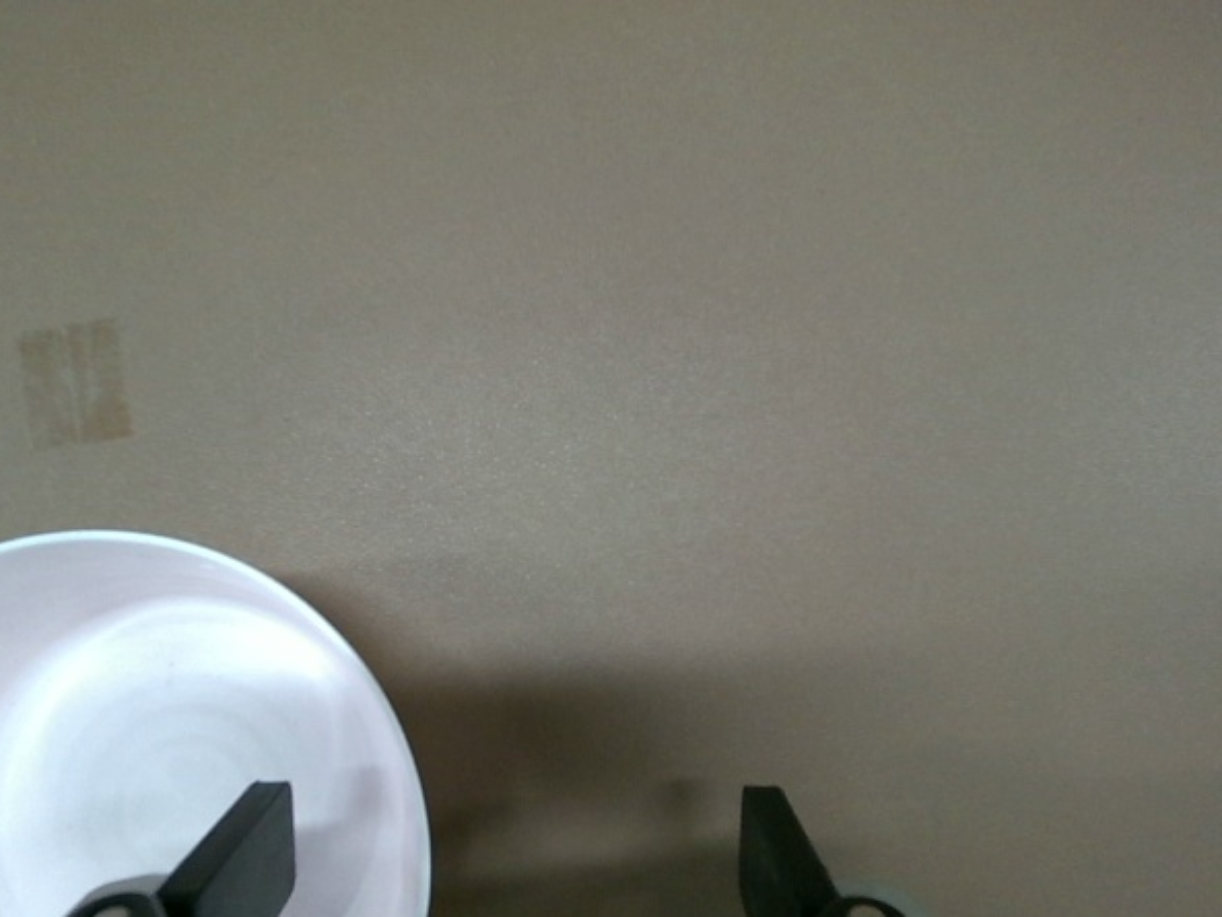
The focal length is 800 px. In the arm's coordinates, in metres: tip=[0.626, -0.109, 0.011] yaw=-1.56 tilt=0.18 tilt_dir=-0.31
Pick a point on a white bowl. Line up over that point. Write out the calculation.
White bowl: pixel (106, 681)
Going straight down, the gripper lands at: (519, 780)
Gap right in the picture ≈ -0.094 m
Gap up in the picture ≈ 0.026 m
Picture right, in the arm's axes = (cos(yaw), sin(yaw)) = (cos(-1.56), sin(-1.56)) = (0.011, -1.000)
Picture up, in the arm's axes = (-sin(yaw), cos(yaw)) = (1.000, 0.011)
Move = gap right * picture right + gap up * picture up = -0.094 * (0.011, -1.000) + 0.026 * (1.000, 0.011) = (0.025, 0.094) m
New position = tip + move = (0.626, -0.109) + (0.025, 0.094) = (0.651, -0.015) m
Length of the move = sqrt(0.025^2 + 0.094^2) = 0.097 m
Lined up to begin with (within 0.02 m)? 0.097 >= 0.02, so no
